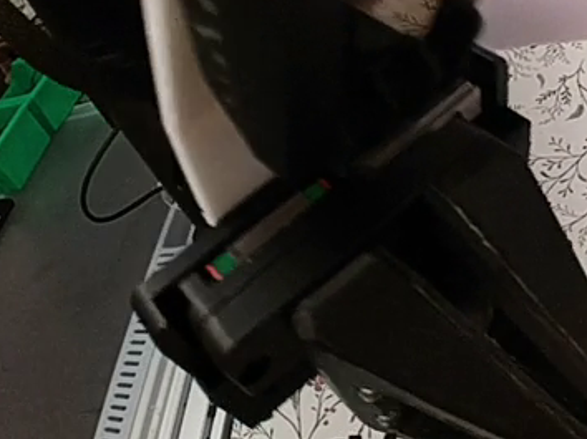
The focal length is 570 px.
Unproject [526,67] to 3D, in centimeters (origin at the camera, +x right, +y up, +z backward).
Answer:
(25.3, 16.6, -56.5)

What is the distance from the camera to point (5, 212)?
735 millimetres

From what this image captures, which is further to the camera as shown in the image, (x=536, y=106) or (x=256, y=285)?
(x=536, y=106)

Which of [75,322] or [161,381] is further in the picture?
[75,322]

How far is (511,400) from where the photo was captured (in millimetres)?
88

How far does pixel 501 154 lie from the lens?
104 mm

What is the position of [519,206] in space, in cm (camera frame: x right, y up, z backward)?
(4.2, 0.2, -10.0)

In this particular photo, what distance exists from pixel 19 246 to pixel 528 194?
708mm

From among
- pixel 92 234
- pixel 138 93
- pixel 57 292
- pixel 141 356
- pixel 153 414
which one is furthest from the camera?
pixel 92 234

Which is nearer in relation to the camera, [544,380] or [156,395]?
[544,380]

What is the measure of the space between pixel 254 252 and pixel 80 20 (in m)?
0.080

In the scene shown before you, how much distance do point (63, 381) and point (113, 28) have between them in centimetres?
46.9

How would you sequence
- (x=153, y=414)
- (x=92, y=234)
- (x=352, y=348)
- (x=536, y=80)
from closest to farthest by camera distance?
1. (x=352, y=348)
2. (x=153, y=414)
3. (x=536, y=80)
4. (x=92, y=234)

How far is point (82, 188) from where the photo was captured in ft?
2.279

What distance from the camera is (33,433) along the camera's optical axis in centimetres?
48.8

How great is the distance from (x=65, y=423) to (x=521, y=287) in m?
0.501

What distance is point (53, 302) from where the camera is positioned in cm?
59.1

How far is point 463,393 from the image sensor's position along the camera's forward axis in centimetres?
9.0

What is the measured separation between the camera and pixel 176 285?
0.353ft

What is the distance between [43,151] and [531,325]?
82.8 cm

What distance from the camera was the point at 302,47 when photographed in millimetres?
60

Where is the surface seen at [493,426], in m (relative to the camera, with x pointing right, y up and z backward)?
(0.033, -0.036, -0.088)

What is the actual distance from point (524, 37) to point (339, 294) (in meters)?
0.660
